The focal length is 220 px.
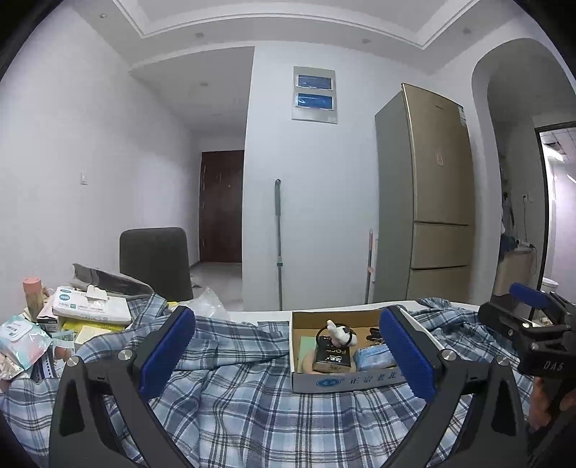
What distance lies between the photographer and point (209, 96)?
2192 millimetres

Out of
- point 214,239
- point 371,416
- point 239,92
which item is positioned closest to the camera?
point 371,416

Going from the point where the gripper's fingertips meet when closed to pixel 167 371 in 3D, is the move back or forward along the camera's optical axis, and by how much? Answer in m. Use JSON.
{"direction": "back", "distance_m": 0.058}

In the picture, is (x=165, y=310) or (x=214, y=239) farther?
(x=214, y=239)

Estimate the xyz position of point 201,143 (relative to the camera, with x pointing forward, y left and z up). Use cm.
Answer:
(380.0, 169.4, 195.1)

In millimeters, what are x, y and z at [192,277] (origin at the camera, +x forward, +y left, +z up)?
(3152, 1463, -529)

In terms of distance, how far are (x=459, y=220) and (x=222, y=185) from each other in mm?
3803

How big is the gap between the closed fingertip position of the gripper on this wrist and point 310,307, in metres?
1.46

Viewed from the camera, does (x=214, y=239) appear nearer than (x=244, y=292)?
No

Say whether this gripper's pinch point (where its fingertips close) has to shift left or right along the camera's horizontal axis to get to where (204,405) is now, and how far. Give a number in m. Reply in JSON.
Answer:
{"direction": "left", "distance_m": 0.100}

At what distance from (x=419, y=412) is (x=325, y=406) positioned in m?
0.13

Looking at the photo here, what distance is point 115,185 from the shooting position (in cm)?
151.5

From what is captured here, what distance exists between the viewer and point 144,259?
855mm

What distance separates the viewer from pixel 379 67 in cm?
134.3

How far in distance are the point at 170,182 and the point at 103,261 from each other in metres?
1.68

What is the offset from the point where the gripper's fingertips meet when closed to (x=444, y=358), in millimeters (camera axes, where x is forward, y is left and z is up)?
(-72, -59, -8)

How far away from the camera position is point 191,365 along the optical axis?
259 millimetres

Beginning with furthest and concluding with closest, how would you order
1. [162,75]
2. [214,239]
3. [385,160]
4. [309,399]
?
[214,239] → [162,75] → [385,160] → [309,399]

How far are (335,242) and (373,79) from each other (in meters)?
1.41

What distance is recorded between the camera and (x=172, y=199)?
9.245 feet

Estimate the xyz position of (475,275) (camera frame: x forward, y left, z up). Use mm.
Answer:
(1161, -1354, -236)

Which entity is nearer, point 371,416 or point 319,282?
point 371,416

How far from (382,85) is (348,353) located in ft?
6.43

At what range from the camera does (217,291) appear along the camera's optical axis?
266.4cm

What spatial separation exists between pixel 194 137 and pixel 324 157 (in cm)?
304.6

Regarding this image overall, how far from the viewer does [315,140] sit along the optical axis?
1.41 m

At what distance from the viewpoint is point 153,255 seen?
0.88m
